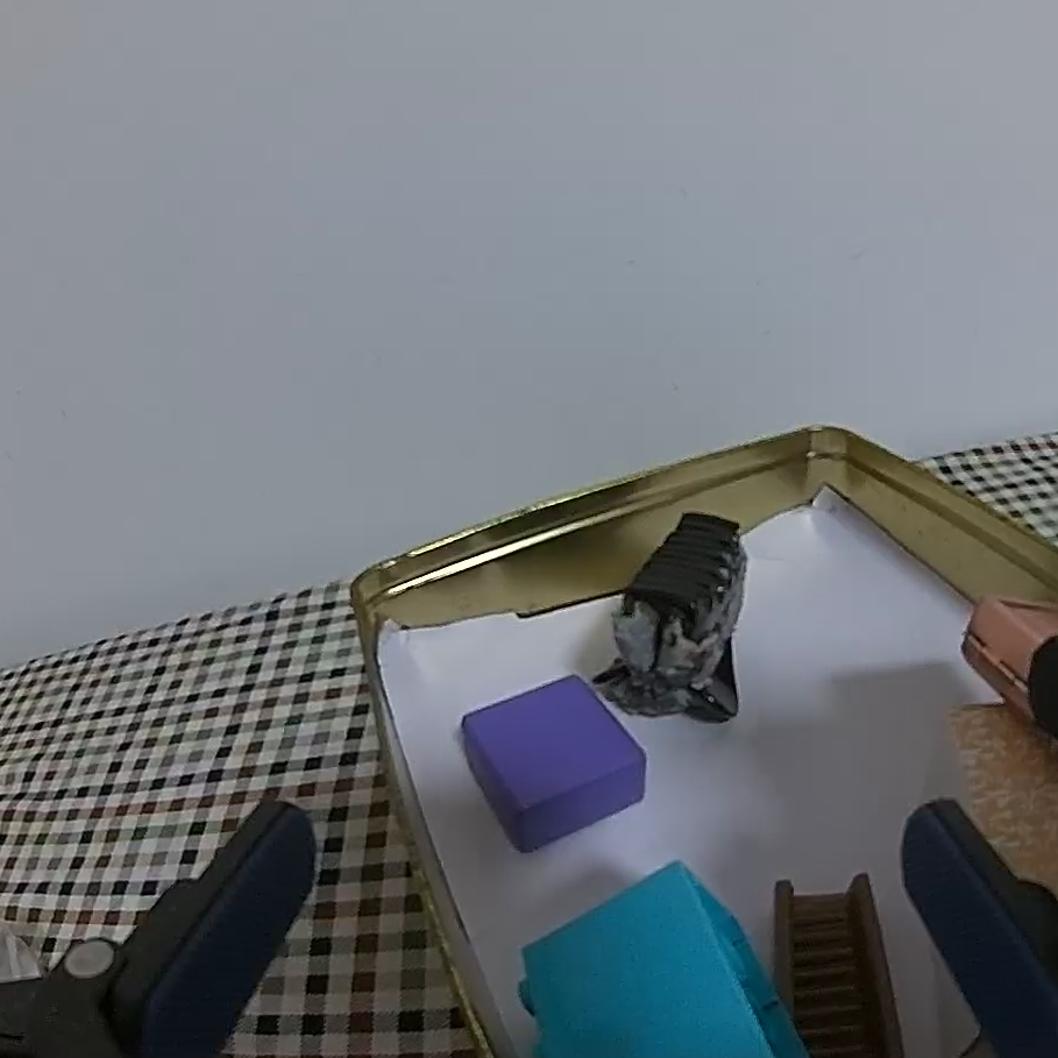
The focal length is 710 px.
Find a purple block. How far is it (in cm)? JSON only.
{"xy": [552, 758], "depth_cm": 18.1}
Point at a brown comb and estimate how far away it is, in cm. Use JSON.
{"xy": [843, 1031], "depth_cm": 12.2}
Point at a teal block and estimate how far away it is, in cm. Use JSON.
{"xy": [662, 1031], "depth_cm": 10.0}
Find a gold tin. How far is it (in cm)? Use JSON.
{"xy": [581, 508], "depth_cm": 24.4}
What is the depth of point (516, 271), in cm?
26.1
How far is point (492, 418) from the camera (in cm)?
29.6
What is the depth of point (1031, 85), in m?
0.232
